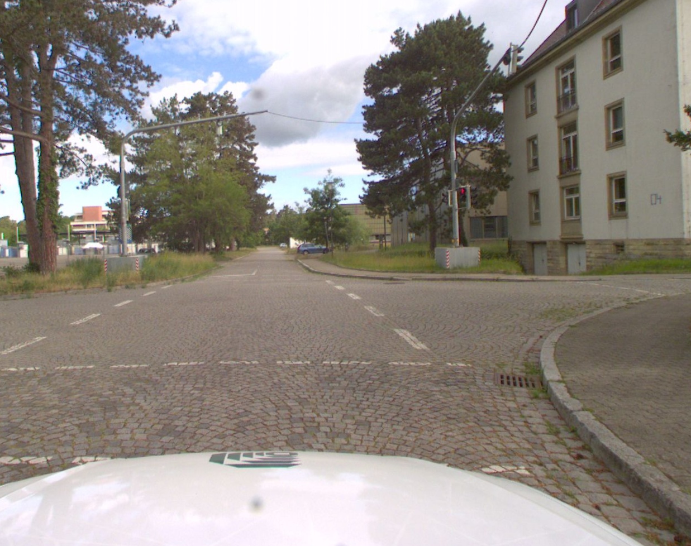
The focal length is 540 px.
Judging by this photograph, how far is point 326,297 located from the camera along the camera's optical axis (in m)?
14.1

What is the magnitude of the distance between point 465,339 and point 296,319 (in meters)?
3.06

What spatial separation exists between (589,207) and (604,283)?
16434mm

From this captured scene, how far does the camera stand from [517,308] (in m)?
12.0

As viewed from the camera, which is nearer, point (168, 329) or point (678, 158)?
point (168, 329)

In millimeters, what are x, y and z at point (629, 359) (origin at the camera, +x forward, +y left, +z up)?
(6838, -3063, -940)

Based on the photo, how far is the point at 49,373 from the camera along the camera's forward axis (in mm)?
6099

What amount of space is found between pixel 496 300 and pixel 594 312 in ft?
7.86

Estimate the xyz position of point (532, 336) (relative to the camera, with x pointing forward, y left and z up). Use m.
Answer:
(9.00, -2.71, -0.95)

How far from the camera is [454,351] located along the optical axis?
7766 mm

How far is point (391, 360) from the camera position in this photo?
23.1ft

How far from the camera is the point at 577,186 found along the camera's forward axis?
114ft

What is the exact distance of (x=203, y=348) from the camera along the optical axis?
293 inches

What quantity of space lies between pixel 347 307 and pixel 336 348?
4389 millimetres

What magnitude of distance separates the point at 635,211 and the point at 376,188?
15.4 meters

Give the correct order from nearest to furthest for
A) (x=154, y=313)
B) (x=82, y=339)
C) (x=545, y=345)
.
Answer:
(x=545, y=345), (x=82, y=339), (x=154, y=313)

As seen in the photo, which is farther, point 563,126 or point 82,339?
point 563,126

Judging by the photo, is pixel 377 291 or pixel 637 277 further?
pixel 637 277

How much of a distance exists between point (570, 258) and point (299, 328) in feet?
95.6

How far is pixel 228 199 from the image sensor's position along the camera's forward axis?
54133 mm

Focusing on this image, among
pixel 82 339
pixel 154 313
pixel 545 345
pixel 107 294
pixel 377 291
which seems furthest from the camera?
pixel 107 294

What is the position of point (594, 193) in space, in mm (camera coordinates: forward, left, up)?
(31405, -12631, 4235)

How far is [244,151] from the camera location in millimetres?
63688
